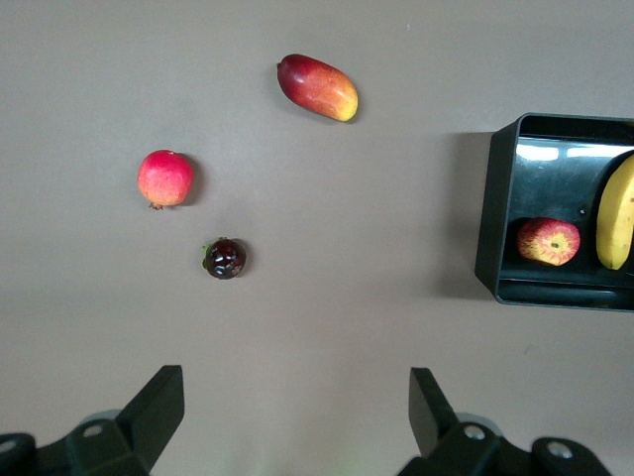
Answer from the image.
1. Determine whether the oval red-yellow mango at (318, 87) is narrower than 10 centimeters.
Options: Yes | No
Yes
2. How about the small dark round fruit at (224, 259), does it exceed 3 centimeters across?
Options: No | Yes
Yes
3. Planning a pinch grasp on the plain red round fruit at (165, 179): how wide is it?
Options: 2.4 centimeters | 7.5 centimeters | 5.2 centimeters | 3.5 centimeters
7.5 centimeters
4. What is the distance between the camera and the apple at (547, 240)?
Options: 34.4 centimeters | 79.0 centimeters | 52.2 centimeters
52.2 centimeters
